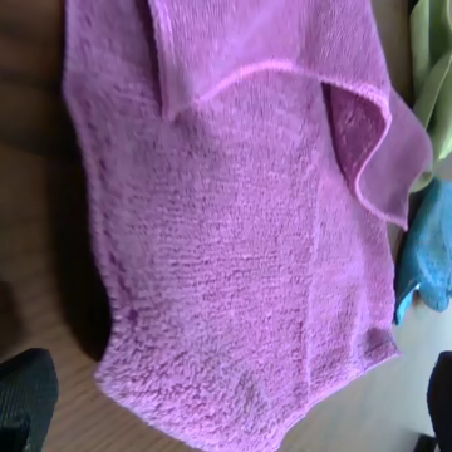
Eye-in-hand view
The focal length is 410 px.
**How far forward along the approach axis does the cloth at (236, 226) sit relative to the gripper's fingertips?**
~8.7 centimeters

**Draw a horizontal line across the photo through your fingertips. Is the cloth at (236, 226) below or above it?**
above

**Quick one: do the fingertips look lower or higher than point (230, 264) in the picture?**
lower

